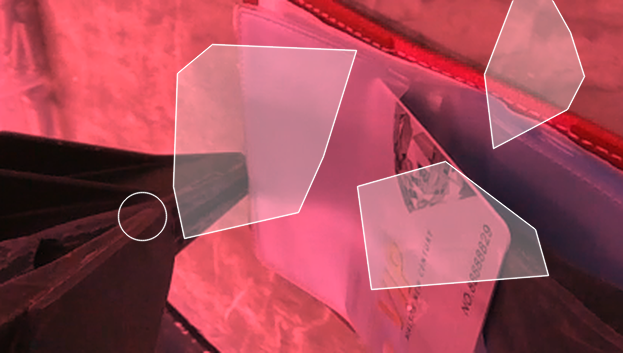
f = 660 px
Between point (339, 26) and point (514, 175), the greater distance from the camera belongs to point (339, 26).
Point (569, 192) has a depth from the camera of 126 mm.
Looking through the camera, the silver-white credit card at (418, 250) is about 149 mm away.
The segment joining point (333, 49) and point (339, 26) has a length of 9 mm.
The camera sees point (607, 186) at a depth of 119 mm.
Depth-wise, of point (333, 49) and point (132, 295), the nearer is point (132, 295).
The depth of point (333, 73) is 159 mm.
